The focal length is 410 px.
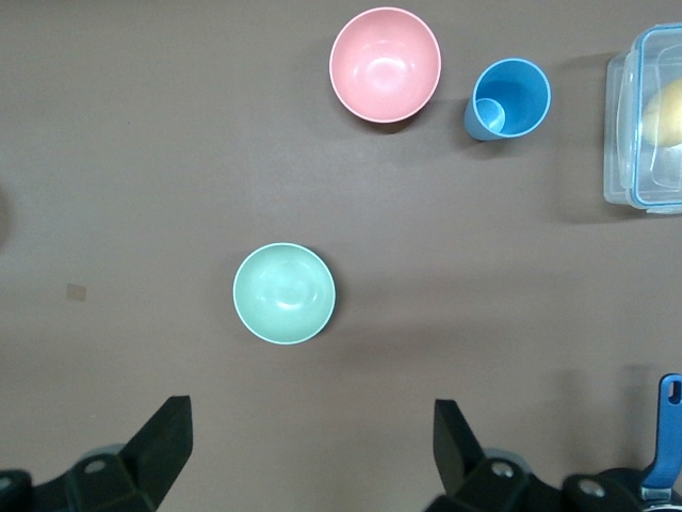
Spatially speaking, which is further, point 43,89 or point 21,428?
point 21,428

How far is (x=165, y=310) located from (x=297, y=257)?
0.22m

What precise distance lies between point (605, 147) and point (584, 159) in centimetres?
3.1

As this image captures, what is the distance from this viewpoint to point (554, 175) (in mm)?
558

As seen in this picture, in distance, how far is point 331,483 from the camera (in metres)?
0.62

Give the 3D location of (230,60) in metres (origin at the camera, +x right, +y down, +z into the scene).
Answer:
(-0.156, -0.273, 0.566)

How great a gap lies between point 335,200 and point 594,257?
36.7cm

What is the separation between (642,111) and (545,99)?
0.14 m

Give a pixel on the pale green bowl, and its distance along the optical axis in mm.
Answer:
[285,293], 589 mm

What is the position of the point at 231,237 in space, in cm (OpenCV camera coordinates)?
(-16.1, -2.9, 59.4)

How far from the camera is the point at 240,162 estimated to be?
58.1 centimetres

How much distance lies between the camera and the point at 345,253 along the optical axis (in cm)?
58.7

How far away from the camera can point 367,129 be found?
566mm

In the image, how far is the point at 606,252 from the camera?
1.851 feet

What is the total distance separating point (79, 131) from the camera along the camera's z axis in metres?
0.59

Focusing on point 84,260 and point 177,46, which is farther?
point 84,260

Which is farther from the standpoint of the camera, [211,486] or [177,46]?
[211,486]

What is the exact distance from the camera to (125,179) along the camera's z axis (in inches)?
23.31
